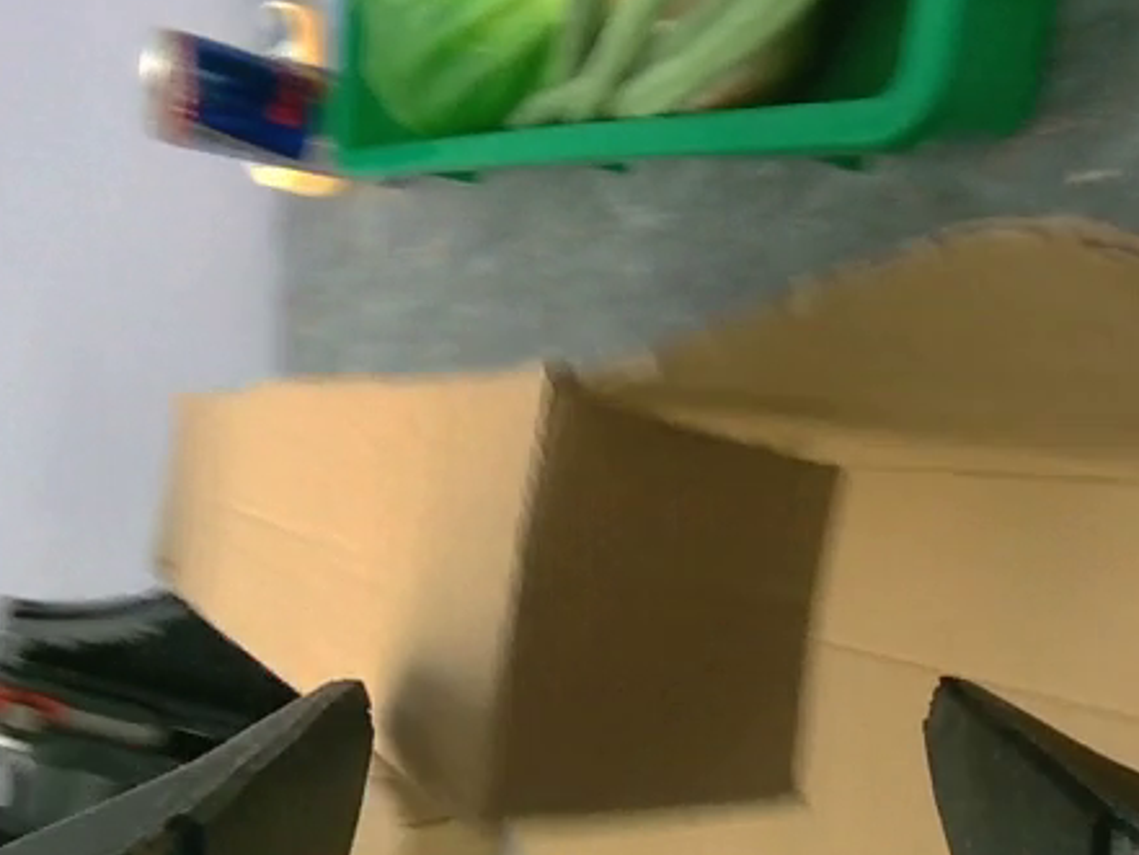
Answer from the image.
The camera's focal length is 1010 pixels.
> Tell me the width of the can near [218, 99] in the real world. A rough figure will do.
~5cm
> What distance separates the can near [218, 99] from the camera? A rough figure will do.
~48cm
